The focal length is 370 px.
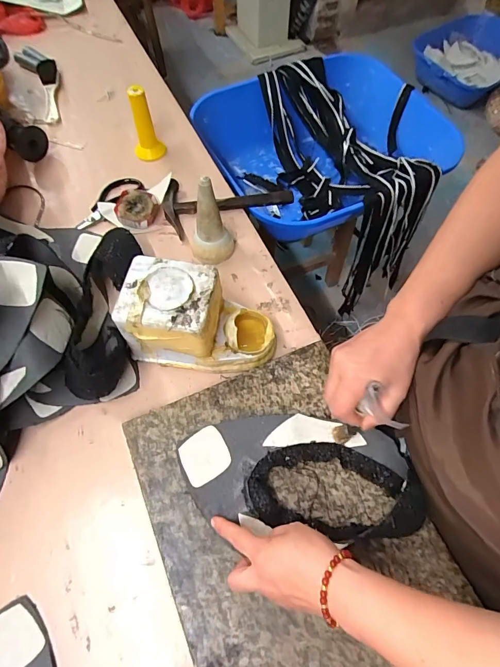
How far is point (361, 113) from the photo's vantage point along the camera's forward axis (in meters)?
1.144

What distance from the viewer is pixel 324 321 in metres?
1.424

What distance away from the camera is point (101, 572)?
0.430m

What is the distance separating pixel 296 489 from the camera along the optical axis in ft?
1.482

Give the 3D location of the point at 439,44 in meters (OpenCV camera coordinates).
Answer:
(1.094, -1.667, 2.149)

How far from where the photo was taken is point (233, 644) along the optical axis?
0.384 m

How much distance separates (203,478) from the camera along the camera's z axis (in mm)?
453

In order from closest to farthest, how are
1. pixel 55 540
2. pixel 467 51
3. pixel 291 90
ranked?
pixel 55 540
pixel 291 90
pixel 467 51

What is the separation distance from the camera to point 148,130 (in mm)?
714

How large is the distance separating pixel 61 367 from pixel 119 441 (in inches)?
5.22

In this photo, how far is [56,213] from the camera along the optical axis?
27.66 inches

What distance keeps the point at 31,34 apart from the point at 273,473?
3.924ft

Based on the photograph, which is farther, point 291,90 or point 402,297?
point 291,90

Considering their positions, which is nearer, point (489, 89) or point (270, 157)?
point (270, 157)

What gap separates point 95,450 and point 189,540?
170 millimetres

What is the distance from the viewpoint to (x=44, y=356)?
0.470m

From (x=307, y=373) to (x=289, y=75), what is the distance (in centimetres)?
93.5

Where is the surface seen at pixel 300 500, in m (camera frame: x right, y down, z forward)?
(0.060, 0.200, 0.446)

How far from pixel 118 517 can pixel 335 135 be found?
106.8 centimetres

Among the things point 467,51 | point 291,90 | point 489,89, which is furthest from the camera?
point 467,51

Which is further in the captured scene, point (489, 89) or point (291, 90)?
point (489, 89)

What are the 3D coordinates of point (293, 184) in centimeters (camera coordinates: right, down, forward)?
(12.5, -43.3, 108.5)

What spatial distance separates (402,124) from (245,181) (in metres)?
0.455
